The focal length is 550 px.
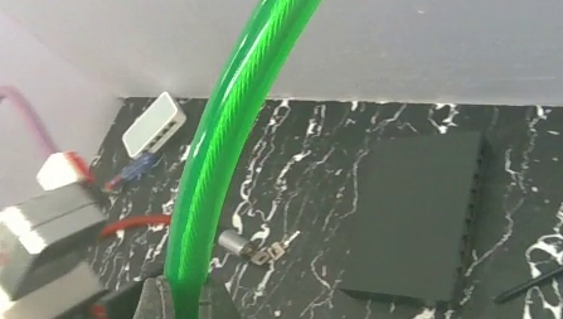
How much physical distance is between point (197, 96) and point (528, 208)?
1.676ft

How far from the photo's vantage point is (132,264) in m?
0.723

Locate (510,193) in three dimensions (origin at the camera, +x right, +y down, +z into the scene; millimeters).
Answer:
(192, 31, 496)

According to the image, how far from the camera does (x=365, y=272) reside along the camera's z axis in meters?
0.501

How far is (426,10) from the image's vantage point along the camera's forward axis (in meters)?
0.490

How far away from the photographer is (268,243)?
61.2 cm

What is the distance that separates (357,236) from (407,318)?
88mm

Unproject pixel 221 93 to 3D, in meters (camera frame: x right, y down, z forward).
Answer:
(-0.014, -0.014, 0.122)

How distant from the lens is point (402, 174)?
537 mm

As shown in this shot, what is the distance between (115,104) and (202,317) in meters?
0.966

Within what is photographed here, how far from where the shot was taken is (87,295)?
25.2 centimetres

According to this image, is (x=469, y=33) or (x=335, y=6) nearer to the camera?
(x=469, y=33)

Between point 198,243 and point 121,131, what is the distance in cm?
83.4

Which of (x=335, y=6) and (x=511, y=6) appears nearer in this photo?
(x=511, y=6)

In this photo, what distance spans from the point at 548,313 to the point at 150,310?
39.8 cm

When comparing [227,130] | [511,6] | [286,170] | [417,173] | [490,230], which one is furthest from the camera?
[286,170]

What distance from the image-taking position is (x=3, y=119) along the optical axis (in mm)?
859

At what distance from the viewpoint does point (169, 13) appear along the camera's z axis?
0.662 m

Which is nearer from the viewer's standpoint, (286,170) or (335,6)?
(335,6)

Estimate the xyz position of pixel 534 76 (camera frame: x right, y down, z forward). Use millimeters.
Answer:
(210, -68, 506)

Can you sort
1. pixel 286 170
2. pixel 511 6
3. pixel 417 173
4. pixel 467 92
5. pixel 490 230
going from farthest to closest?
1. pixel 286 170
2. pixel 467 92
3. pixel 417 173
4. pixel 490 230
5. pixel 511 6

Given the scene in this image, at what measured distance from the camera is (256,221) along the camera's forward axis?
0.639 metres

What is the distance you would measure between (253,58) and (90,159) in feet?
3.050
